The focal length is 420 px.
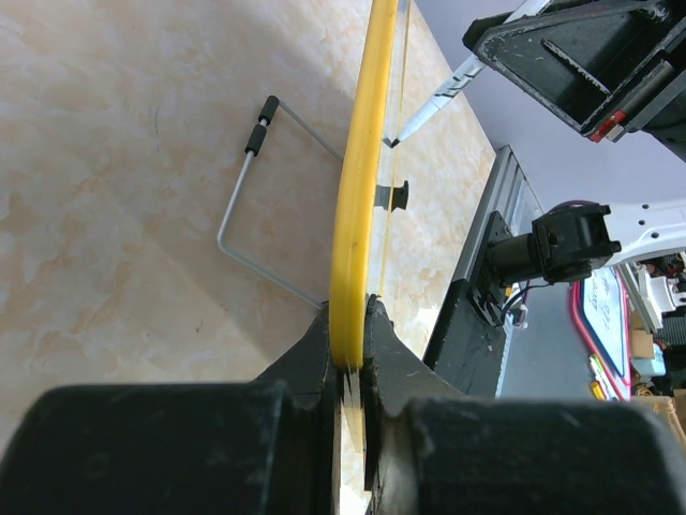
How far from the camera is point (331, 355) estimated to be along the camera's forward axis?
9.4 centimetres

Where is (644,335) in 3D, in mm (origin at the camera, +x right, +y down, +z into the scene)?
(816, 212, 1141)

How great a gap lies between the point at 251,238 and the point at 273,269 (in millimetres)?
28

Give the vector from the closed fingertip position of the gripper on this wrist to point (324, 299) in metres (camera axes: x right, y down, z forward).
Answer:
(-0.020, 0.014, 0.185)

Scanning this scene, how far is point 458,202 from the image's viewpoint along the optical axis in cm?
57.6

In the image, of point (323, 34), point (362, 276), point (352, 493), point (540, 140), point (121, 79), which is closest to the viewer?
point (362, 276)

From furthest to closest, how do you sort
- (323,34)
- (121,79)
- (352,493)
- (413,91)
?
(413,91) → (323,34) → (352,493) → (121,79)

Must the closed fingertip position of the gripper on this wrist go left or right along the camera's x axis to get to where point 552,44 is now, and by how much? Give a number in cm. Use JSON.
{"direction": "right", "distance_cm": 10.6}

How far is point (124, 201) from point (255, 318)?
4.23 inches

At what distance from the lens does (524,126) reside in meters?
0.736

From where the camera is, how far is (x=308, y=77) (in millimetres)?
389

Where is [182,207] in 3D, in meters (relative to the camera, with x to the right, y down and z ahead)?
(-0.104, -0.032, 0.262)

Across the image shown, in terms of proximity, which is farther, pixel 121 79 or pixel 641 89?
pixel 121 79

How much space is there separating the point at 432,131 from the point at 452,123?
8.4 cm

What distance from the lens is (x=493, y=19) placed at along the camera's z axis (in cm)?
22.0

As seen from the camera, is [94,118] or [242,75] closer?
[94,118]

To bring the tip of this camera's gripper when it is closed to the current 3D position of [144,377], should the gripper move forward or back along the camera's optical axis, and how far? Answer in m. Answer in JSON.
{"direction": "forward", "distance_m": 0.072}

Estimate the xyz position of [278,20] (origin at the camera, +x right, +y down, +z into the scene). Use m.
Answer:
(-0.064, -0.216, 0.378)

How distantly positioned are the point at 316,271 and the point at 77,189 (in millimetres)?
172

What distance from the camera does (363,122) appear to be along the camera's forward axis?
82mm

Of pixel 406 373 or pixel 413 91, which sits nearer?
pixel 406 373

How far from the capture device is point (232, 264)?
27.9 centimetres

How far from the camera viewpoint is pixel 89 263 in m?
0.215

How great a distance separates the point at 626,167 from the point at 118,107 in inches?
30.80

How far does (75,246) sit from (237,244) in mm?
98

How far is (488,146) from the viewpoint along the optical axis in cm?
72.4

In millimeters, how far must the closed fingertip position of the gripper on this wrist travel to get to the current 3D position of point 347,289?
66
